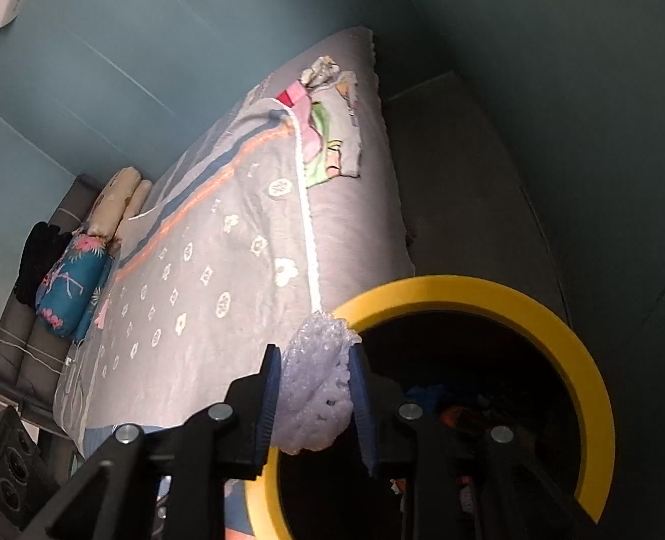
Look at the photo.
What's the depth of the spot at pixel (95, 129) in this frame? Approximately 157.5cm.
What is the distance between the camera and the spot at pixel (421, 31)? 110.8cm or so.
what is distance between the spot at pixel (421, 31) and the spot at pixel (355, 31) About 33.4cm.
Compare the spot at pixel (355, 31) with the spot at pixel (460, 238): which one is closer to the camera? Looks like the spot at pixel (460, 238).
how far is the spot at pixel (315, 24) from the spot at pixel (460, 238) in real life I get 119.9cm.
